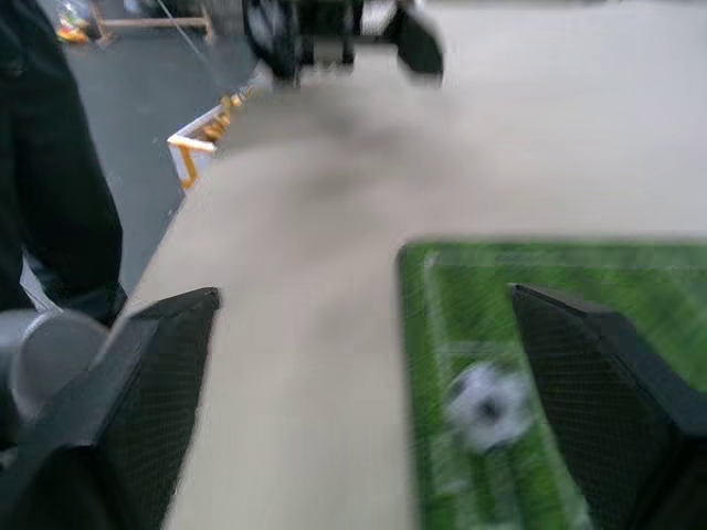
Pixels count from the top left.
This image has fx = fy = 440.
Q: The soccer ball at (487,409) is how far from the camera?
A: Roughly 5 in
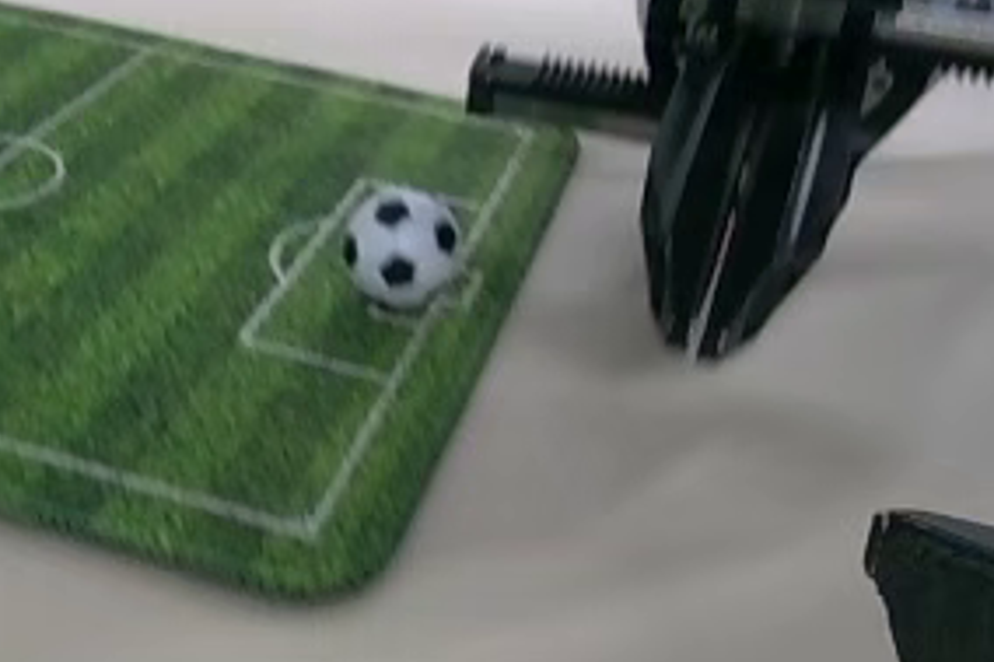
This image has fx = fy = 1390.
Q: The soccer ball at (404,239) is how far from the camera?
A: Roughly 10 in
